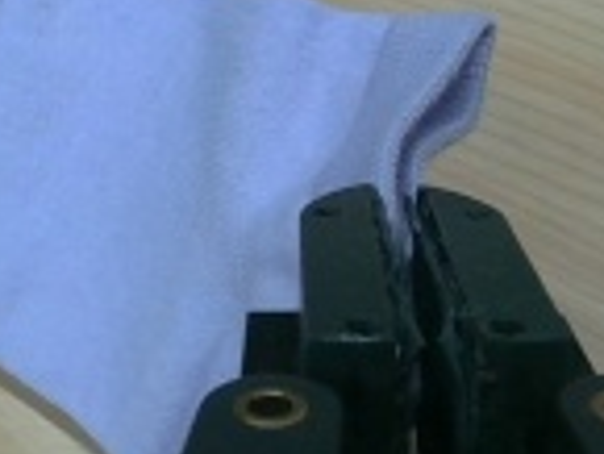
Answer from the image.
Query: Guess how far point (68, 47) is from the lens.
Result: 19.3cm
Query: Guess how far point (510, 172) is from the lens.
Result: 18.2cm
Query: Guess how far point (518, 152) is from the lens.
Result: 18.5cm
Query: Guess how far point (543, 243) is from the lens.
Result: 17.3cm
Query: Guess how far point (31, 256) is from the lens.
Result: 17.9cm
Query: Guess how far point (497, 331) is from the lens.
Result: 7.8cm
